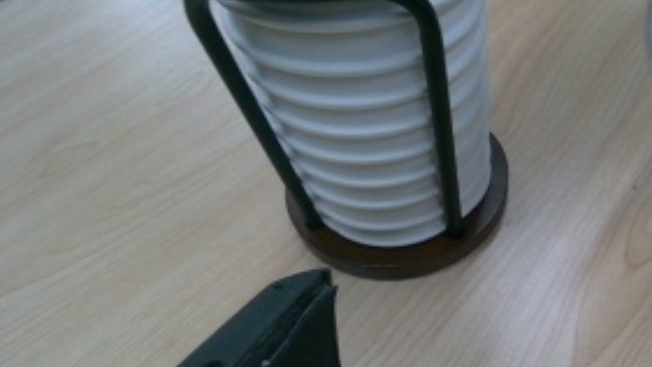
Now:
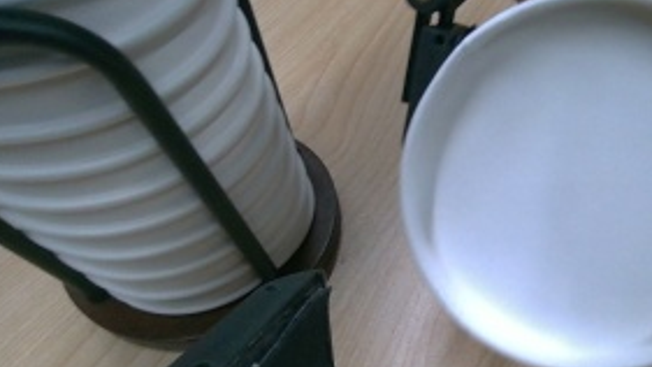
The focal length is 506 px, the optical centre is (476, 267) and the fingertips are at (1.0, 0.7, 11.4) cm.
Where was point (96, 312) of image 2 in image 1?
[312, 237]
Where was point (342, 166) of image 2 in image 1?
[510, 145]
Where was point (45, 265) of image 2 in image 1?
[291, 188]
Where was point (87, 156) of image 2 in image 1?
[372, 93]
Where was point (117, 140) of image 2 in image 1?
[398, 82]
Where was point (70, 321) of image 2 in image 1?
[286, 244]
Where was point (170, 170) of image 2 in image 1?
[423, 113]
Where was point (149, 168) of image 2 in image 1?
[409, 109]
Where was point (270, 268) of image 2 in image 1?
[457, 216]
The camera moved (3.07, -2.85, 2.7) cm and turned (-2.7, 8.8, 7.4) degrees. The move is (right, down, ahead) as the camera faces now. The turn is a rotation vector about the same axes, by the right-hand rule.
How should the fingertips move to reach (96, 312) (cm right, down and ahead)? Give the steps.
Match in image 1: (312, 237)
Lens distortion: small
Corrected for the turn = (312, 237) rotated by (2.7, -8.8, -7.4) degrees = (216, 238)
Parallax in x = 216 - 96 = 120 px
Pixels from centre = 216 - 476 = -260 px
Depth = (focal length · move right - pixels from centre · move ahead) / parallax = (506 · 3.07 - (-260) · 2.7) / 120 = (1553.42 - (-702)) / 120 = 2255.42 / 120 = 18.8 cm
Right of the camera ≈ -14.3 cm
Down from the camera ≈ 1.7 cm
From the fingertips = (right, down, depth) - fingertips = (-14.3, 1.7, 18.8) - (1.0, 0.7, 11.4) = (-15.3, 1.0, 7.4) cm
Between the fingers? no
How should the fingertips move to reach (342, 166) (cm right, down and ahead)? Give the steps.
Match in image 1: (510, 145)
Lens distortion: small
Corrected for the turn = (510, 145) rotated by (2.7, -8.8, -7.4) degrees = (414, 121)
Parallax in x = 414 - 342 = 72 px
Pixels from centre = 414 - 476 = -62 px
Depth = (focal length · move right - pixels from centre · move ahead) / parallax = (506 · 3.07 - (-62) · 2.7) / 72 = (1553.42 - (-167.4)) / 72 = 1720.82 / 72 = 23.9 cm
Right of the camera = (x - centre x) · depth / focal length = (342 - 476) · 23.9 / 506 = -6.3 cm
Down from the camera = (y - centre y) · depth / focal length = (166 - 267) · 23.9 / 506 = -4.8 cm
From the fingertips = (right, down, depth) - fingertips = (-6.3, -4.8, 23.9) - (1.0, 0.7, 11.4) = (-7.3, -5.5, 12.5) cm
Between the fingers? no
